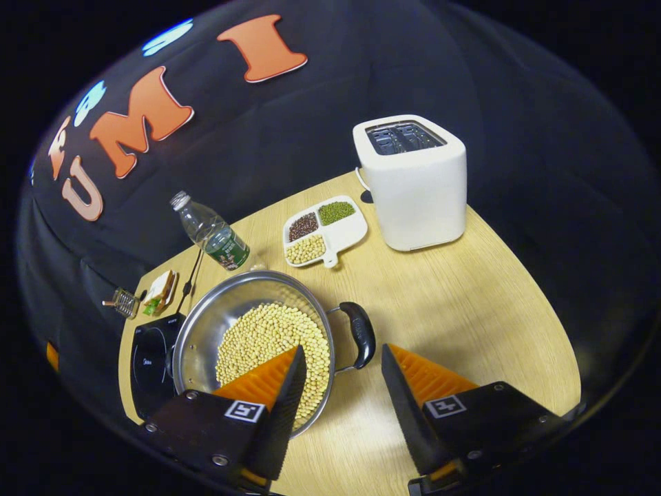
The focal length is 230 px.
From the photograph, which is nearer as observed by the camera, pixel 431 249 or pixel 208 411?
pixel 208 411

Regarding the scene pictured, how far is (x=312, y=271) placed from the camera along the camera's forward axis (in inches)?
12.66

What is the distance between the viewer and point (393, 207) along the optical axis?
237mm

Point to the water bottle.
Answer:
(213, 231)

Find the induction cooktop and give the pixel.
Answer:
(149, 358)

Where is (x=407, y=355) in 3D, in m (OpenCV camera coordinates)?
(0.045, 0.069, 0.113)

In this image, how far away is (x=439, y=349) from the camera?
0.180 metres

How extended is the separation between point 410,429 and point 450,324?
163 millimetres

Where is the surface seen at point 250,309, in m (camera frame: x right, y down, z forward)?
(-0.112, 0.095, 0.292)

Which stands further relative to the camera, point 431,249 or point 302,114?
point 302,114

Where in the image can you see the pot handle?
[362,332]

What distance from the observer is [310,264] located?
1.091 ft

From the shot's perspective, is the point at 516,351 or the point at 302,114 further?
the point at 302,114

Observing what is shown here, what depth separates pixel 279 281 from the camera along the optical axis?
256 mm

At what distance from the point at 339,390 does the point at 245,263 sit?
234mm

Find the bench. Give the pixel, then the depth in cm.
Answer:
(481, 303), 19.6 cm

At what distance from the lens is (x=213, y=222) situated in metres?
0.273

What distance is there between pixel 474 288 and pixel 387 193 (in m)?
0.151

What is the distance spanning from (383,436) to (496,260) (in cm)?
25.5

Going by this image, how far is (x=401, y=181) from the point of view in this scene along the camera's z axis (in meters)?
0.209

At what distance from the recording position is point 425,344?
190 mm
